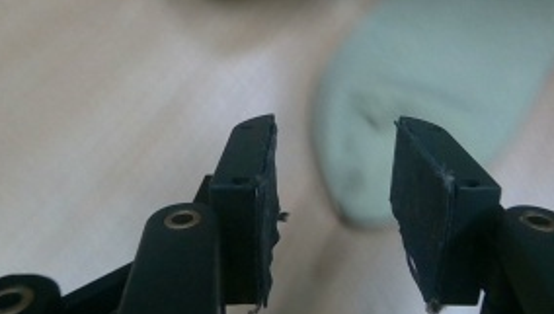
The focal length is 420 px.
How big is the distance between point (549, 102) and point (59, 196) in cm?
19.1

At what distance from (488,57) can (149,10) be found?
150mm

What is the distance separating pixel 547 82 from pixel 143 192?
0.167 metres

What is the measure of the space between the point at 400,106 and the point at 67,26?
147mm

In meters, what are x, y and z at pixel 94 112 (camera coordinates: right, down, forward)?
(-0.071, -0.018, 0.168)

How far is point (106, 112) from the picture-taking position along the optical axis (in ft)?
0.550

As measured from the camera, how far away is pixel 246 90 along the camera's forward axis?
171mm

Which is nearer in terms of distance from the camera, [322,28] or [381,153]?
[381,153]

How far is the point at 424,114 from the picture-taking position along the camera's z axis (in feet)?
0.531

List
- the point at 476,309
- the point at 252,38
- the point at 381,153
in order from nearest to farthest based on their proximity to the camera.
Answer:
the point at 476,309 < the point at 381,153 < the point at 252,38

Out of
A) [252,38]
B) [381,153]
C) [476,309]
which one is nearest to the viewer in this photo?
[476,309]

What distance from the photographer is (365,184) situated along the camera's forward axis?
5.95 inches

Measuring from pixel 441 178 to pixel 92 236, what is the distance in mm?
118

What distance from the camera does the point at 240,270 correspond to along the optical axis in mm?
78

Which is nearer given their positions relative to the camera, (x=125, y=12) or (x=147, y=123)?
(x=147, y=123)

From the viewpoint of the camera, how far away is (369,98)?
16.7cm

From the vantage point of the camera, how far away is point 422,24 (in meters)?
0.184

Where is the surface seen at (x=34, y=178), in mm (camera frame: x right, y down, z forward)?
(-87, 8, 156)

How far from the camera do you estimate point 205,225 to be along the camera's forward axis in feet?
0.232

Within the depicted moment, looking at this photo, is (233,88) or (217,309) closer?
(217,309)

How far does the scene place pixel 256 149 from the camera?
87 millimetres

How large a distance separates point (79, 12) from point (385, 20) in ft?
0.449

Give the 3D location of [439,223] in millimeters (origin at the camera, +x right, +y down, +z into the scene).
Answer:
(30, 12, 76)
